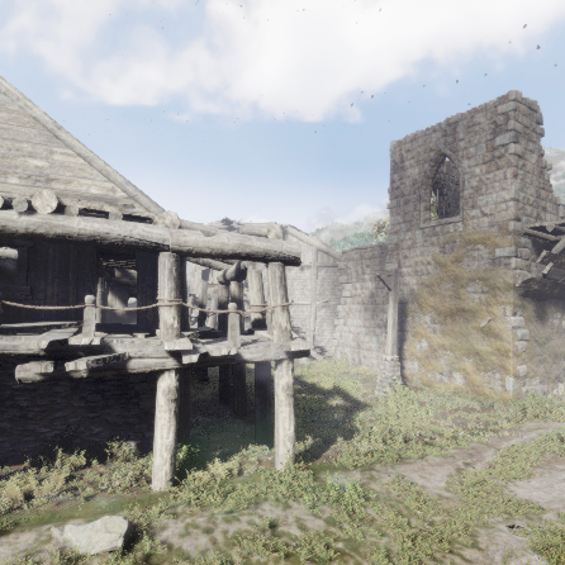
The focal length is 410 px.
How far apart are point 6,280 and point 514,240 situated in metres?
23.7

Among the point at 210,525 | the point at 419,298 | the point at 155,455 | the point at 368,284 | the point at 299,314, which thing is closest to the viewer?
the point at 210,525

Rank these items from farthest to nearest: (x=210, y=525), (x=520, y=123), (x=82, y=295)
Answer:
(x=520, y=123)
(x=82, y=295)
(x=210, y=525)

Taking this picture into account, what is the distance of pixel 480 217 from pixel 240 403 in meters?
11.3

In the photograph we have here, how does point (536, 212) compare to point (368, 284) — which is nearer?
point (536, 212)

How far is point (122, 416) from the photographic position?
9.50m

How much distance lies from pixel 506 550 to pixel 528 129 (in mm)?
15117

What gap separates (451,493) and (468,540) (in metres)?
1.59

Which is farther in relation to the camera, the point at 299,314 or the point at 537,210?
the point at 299,314

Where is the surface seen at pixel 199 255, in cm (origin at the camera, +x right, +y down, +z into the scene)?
(-175, -57, 860)

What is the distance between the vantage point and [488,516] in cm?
635

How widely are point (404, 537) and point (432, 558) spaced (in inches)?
16.4

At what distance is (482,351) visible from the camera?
14.9 metres

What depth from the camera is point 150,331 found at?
9.94 m

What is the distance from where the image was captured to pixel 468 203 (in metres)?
16.0

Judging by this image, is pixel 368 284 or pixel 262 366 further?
pixel 368 284

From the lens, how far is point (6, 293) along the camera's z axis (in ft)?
29.6

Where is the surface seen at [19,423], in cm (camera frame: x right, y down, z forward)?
(-566, 305, 881)

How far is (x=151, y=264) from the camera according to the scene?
10246 mm

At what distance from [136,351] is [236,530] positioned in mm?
3541

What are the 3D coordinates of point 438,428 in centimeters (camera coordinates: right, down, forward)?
(441, 413, 1132)

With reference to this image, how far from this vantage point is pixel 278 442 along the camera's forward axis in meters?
8.49

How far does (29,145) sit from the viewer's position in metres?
9.76
